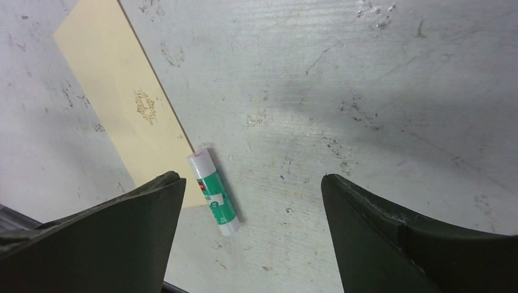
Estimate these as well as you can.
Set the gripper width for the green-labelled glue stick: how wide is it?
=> 1.8 cm
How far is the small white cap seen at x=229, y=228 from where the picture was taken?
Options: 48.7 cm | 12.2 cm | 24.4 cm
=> 24.4 cm
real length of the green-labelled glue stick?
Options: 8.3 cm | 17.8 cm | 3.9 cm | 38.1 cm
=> 8.3 cm
